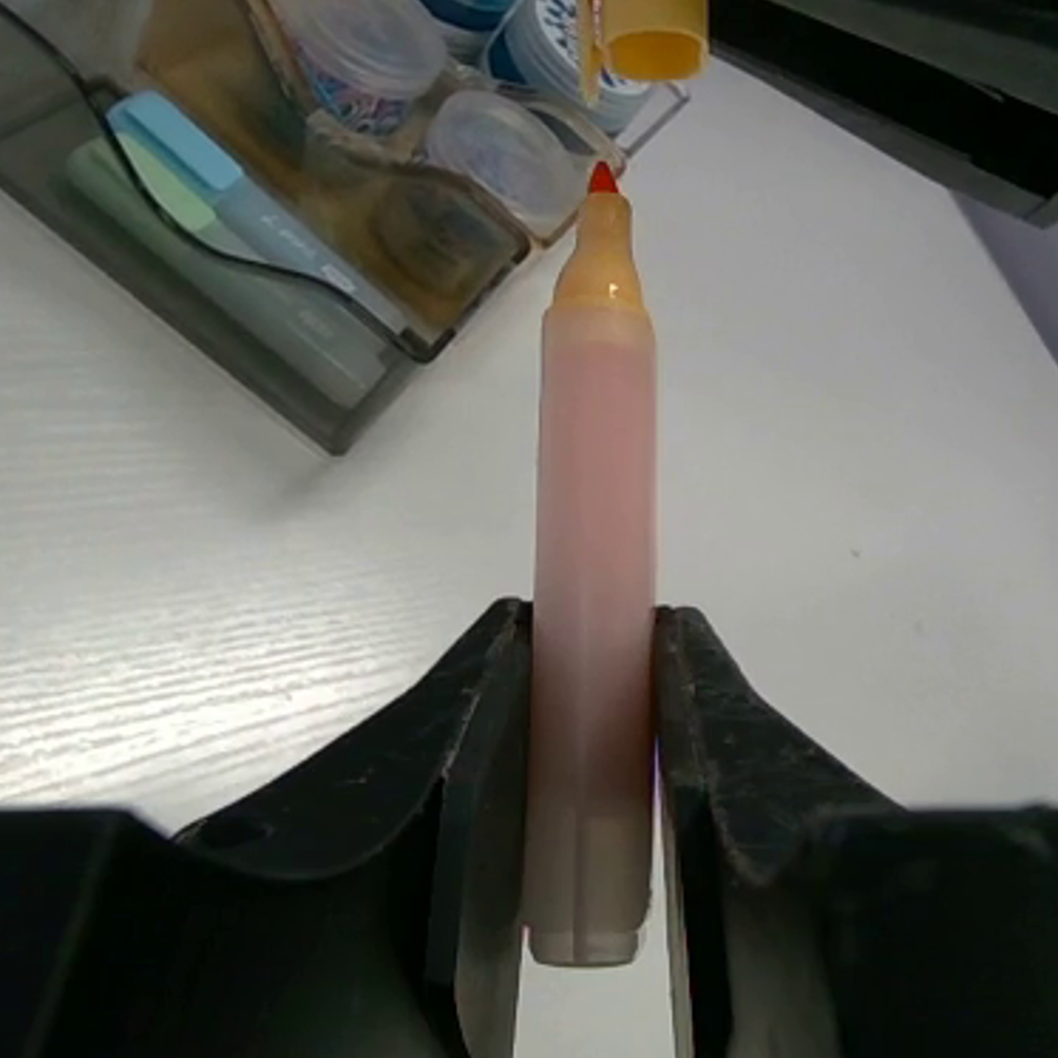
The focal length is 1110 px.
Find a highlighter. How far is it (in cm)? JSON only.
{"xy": [597, 404], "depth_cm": 13.5}
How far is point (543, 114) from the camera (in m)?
0.433
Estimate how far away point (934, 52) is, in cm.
13.2
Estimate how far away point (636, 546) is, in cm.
13.2
